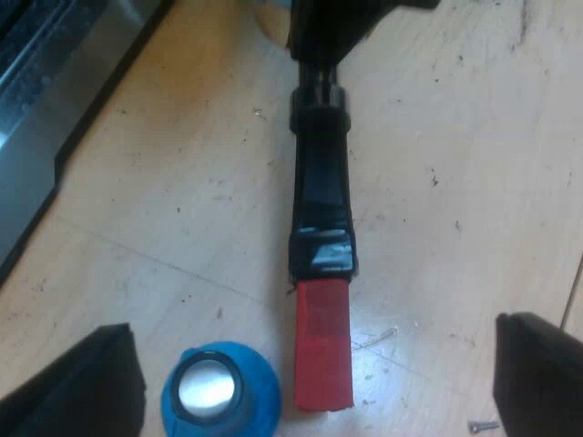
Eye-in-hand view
[INFO] distance camera to the wooden table at (474, 164): 11.5 inches
[INFO] point (207, 185) distance to camera: 11.0 inches
[INFO] depth at point (41, 71): 9.3 inches
